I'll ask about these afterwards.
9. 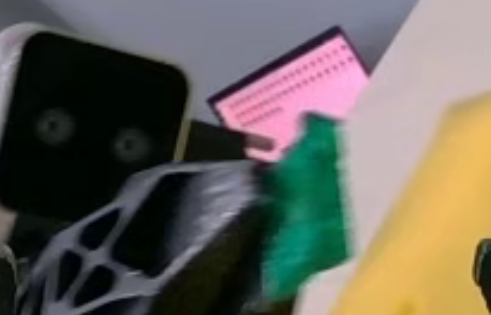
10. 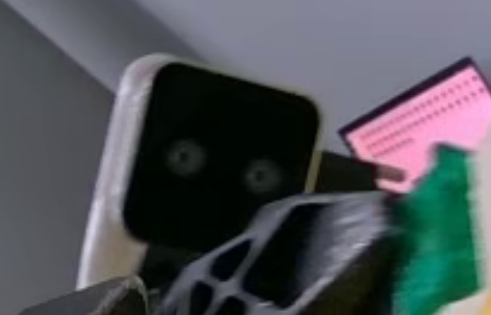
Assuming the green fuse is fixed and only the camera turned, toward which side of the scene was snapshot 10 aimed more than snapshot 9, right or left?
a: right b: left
b
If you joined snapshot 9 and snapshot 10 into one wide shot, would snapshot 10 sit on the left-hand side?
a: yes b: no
a
